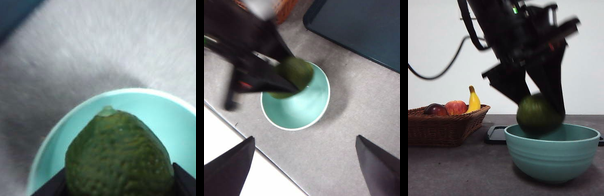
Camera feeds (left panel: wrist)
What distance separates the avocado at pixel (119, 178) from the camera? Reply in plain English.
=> 0.085 m, roughly.
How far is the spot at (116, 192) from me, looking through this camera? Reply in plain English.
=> Approximately 0.084 m.
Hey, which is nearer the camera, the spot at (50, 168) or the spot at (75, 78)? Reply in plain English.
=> Going with the spot at (50, 168).
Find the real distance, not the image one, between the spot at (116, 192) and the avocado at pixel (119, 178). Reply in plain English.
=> 0.004 m or so.
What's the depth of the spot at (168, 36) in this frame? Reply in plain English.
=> It's 0.230 m away.
